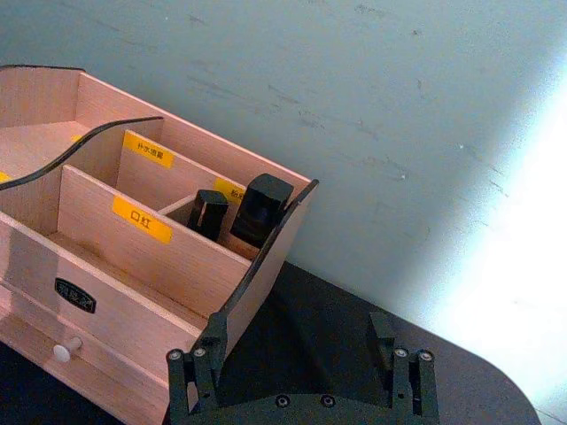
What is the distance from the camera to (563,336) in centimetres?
40.6

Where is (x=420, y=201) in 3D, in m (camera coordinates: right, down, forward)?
(0.155, -0.013, 0.389)

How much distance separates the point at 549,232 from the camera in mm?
366

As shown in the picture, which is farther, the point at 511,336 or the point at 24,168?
the point at 511,336

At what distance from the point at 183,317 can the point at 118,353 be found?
0.050 metres

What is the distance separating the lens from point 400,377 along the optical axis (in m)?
0.125

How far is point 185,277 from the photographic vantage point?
0.248m

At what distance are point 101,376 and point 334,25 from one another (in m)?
0.363

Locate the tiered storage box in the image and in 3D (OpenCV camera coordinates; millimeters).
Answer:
[107, 257], at (-133, 34, 266)

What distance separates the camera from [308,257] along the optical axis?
453 millimetres

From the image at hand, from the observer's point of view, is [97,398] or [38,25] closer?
[97,398]

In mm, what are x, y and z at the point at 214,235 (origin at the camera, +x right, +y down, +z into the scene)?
(-50, 17, 262)

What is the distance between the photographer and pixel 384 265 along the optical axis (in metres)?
0.429

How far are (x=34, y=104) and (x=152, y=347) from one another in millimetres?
275

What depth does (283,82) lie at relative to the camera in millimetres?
381

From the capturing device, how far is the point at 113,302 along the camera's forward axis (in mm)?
196

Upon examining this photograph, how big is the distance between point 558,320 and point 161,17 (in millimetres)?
573

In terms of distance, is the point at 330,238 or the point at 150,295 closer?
the point at 150,295
